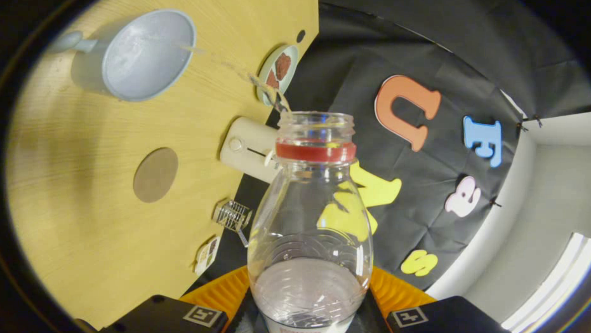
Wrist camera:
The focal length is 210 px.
<question>Estimate depth: the spot at pixel [422, 260]. Use inches. Leave out the unit.</question>
<answer>36.9</answer>
<question>Please report the distance between the lens and the bottle located at [310, 225]. Use inches. Leave out the unit.</question>
<answer>3.0</answer>
<question>Tell me the distance from the camera to the spot at pixel [231, 84]. Use inches. Leave out the unit.</question>
<answer>15.0</answer>
<question>the depth at the spot at pixel [306, 61]? Use inches. Leave out the unit.</question>
<answer>30.2</answer>
<question>Pick the nearer of the spot at pixel [396, 101] and the spot at pixel [344, 193].</question>
<answer>spot at pixel [344, 193]</answer>
<question>Distance of the spot at pixel [261, 292] from the lens? Use inches. Leave out the unit.</question>
<answer>3.1</answer>
<question>Is the spot at pixel [467, 117] out past 10 inches from the camera?</question>
<answer>Yes</answer>
